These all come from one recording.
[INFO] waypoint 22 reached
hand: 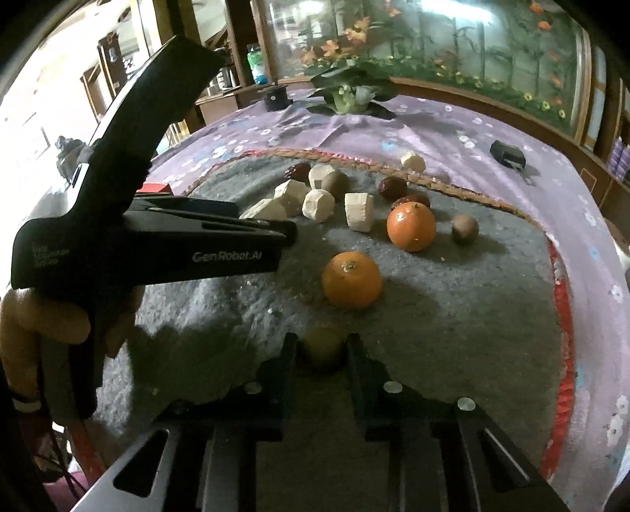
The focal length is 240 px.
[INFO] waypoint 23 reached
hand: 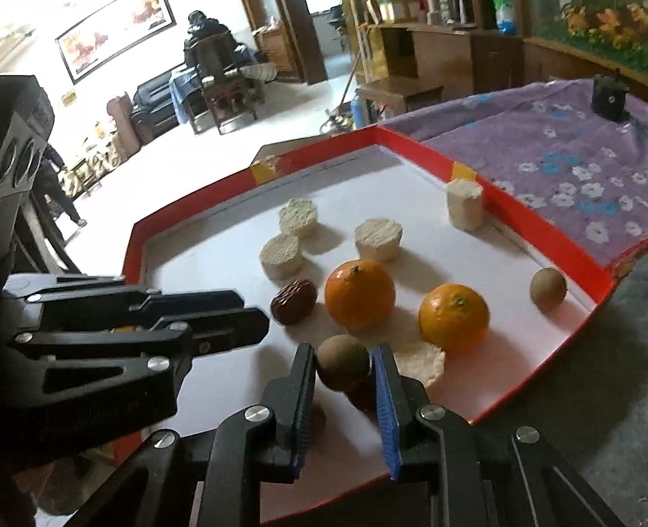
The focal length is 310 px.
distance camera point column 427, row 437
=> 6.9 cm
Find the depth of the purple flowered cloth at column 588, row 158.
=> 23.1 cm
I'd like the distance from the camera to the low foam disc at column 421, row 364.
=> 12.3 cm
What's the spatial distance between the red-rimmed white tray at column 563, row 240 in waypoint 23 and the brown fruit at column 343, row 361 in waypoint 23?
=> 14.3 cm
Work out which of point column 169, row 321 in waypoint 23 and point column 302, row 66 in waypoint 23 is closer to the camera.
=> point column 169, row 321 in waypoint 23
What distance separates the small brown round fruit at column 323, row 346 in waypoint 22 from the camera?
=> 11.4 cm
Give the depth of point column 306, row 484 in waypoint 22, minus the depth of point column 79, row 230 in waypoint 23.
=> -230.9 cm
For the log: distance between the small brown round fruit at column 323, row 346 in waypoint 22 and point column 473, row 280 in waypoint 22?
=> 11.2 cm
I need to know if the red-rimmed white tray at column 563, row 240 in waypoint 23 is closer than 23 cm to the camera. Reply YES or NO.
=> YES
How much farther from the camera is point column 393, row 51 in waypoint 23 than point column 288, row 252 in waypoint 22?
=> 151.8 cm
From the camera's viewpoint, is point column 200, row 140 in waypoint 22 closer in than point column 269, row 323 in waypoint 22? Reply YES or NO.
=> NO
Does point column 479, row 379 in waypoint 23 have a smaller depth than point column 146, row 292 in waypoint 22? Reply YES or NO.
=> YES
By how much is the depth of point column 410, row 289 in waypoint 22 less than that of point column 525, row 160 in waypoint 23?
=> 10.5 cm
